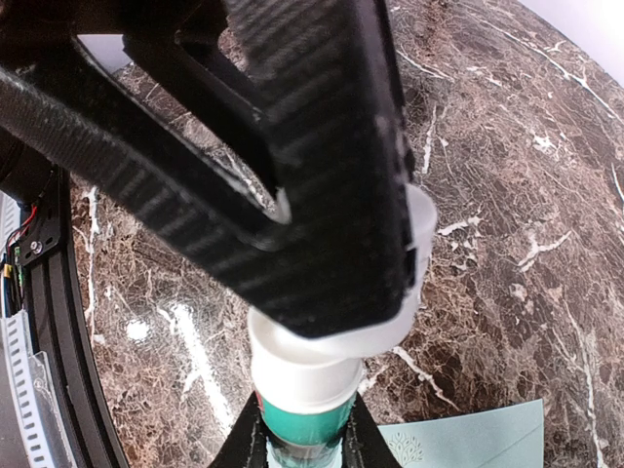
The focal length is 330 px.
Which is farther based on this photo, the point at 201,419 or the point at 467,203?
the point at 467,203

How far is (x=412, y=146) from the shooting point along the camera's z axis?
27.6 centimetres

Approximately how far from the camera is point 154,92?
0.355m

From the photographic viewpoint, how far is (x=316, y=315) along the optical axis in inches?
1.49

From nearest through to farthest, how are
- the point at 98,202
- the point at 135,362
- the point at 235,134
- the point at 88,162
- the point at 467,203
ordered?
the point at 88,162 → the point at 235,134 → the point at 135,362 → the point at 467,203 → the point at 98,202

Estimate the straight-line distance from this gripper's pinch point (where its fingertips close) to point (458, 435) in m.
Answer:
0.159

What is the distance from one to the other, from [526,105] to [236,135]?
350 mm

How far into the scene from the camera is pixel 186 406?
211mm

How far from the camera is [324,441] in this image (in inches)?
2.79

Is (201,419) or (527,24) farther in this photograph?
(527,24)

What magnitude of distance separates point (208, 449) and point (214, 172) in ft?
0.763

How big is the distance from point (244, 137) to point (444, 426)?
216mm

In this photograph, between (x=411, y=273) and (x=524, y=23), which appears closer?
(x=411, y=273)

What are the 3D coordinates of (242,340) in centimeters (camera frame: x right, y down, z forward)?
(-4.3, 7.5, 22.7)

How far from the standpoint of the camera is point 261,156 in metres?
0.070

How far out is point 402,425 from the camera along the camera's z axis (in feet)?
0.619

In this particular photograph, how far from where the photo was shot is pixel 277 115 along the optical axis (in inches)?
1.03

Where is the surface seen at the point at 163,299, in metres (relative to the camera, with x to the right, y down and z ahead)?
(-0.111, 0.052, 0.246)

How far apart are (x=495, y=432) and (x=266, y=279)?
0.235 meters

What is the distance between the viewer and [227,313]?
23.6 centimetres

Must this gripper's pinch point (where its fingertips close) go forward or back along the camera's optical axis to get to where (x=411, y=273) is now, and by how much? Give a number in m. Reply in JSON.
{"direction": "back", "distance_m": 0.055}

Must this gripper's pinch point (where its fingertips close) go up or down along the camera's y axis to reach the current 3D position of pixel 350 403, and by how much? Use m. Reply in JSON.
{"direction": "up", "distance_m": 0.016}

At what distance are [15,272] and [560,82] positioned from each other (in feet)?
2.196

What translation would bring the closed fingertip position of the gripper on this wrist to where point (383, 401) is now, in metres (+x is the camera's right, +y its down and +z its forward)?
(0.053, 0.059, 0.106)

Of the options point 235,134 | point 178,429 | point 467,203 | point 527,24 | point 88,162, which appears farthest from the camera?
point 527,24

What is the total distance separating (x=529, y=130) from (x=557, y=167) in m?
0.047

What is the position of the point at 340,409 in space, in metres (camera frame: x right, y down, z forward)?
(0.008, 0.035, 0.062)
